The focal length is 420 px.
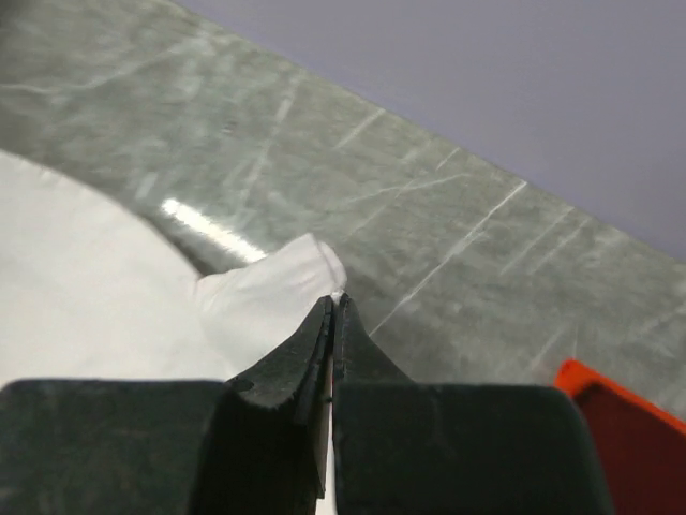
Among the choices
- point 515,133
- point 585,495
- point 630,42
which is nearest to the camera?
point 585,495

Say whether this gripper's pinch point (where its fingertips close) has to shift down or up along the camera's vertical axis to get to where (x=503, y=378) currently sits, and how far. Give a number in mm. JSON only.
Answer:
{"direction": "down", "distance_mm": 85}

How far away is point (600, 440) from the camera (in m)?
0.29

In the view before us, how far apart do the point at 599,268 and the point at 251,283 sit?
0.30m

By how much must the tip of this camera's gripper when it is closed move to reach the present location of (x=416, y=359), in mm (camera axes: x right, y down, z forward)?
(61, 71, 214)

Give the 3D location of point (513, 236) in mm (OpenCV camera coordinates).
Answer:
(145, -17, 375)

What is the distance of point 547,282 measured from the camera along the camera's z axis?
0.37m

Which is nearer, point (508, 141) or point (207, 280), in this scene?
point (508, 141)

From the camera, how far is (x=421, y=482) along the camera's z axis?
0.097 ft

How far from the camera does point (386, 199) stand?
0.39m

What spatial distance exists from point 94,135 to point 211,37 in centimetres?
15.8

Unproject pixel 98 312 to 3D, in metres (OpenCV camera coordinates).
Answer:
(-0.237, 0.054, 0.392)

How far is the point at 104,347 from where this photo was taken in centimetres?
38.4

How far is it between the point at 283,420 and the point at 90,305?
425 millimetres

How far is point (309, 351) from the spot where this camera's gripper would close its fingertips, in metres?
0.05

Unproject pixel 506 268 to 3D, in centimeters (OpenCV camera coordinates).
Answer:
(13.6, 1.2, 37.1)

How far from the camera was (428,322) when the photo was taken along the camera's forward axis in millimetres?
368

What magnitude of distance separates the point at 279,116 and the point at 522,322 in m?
0.30

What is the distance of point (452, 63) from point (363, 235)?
0.522ft

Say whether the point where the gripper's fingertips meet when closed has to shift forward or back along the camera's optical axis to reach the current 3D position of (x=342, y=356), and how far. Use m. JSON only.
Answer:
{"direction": "back", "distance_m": 0.057}

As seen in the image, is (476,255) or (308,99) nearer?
(476,255)

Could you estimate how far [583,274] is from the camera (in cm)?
36.5

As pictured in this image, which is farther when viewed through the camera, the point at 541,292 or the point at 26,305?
the point at 26,305

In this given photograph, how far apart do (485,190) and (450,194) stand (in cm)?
3.1

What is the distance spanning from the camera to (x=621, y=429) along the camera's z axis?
29.5 centimetres

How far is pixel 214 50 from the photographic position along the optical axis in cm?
43.5

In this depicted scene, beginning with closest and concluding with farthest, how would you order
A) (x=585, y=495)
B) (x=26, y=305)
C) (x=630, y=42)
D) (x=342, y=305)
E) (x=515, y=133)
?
(x=585, y=495) → (x=342, y=305) → (x=630, y=42) → (x=515, y=133) → (x=26, y=305)
